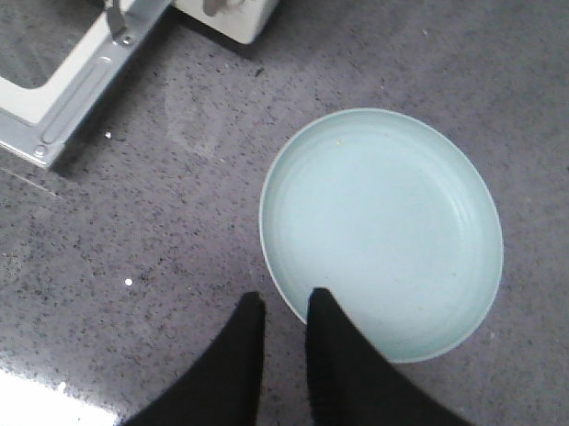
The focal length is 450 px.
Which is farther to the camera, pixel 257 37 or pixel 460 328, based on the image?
pixel 257 37

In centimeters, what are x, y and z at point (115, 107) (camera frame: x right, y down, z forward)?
(-12.7, -7.9, 33.9)

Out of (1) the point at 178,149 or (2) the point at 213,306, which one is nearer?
(2) the point at 213,306

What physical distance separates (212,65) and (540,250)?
1.088ft

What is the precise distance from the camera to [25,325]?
283mm

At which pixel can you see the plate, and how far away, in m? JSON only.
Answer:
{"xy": [389, 219], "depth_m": 0.370}

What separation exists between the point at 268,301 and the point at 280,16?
0.256 metres

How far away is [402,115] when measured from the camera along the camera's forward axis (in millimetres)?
375

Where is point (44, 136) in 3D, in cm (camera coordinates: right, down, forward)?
(-15.0, -4.8, 28.6)

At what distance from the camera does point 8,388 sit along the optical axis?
0.272m

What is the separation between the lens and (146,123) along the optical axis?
0.342 meters

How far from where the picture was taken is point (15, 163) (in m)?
0.309

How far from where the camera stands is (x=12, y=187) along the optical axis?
0.998 ft

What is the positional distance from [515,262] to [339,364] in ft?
1.219

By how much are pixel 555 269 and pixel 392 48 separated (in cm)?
25.3

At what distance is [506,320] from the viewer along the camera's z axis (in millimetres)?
377

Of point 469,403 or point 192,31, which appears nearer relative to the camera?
point 469,403

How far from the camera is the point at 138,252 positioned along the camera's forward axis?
0.313 meters
